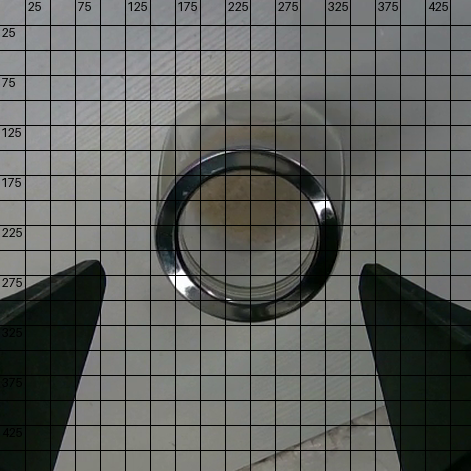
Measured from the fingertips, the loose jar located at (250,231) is 0.113 meters away.
